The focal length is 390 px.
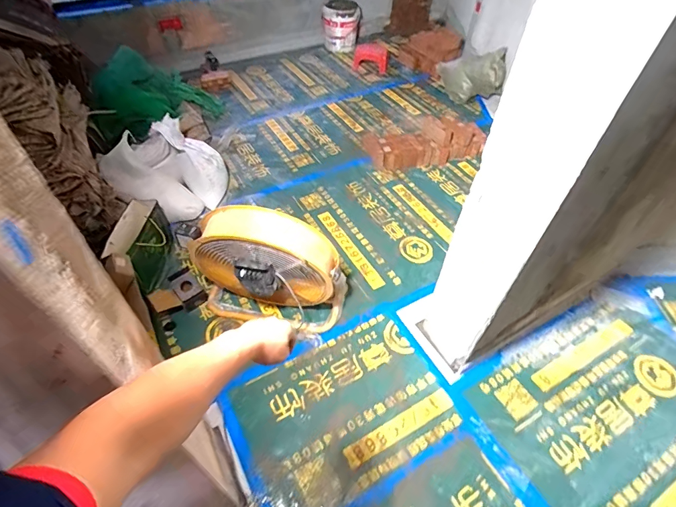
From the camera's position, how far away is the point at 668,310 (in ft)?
5.639

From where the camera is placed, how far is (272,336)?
59.6 centimetres

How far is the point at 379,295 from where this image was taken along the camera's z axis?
1.766 meters

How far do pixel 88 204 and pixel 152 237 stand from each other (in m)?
0.268

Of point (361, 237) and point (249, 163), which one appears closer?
point (361, 237)

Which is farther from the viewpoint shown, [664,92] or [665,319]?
[665,319]

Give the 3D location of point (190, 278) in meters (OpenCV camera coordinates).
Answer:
(-0.641, 0.109, 1.690)

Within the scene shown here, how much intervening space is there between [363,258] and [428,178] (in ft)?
2.519

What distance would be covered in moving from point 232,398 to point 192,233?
0.751 metres

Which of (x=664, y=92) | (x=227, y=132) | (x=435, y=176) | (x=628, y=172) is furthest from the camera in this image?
(x=227, y=132)

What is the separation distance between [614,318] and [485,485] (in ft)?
3.145

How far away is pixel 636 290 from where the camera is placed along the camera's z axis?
1.808 m

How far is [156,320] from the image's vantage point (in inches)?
63.14

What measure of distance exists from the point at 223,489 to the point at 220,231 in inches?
31.85

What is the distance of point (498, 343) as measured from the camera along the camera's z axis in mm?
1564

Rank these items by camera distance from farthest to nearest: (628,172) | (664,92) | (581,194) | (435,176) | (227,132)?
(227,132) > (435,176) > (628,172) > (581,194) > (664,92)

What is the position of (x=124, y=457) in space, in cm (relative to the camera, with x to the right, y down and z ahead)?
(-17.6, 16.8, 32.1)

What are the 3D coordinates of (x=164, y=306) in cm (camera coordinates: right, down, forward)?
(-70.9, 21.8, 159.3)

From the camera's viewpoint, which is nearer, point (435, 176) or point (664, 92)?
point (664, 92)

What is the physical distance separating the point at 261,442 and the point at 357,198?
134.8 cm

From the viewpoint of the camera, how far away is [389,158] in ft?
7.858

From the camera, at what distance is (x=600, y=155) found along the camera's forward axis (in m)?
0.784

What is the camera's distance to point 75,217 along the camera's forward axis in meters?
1.543
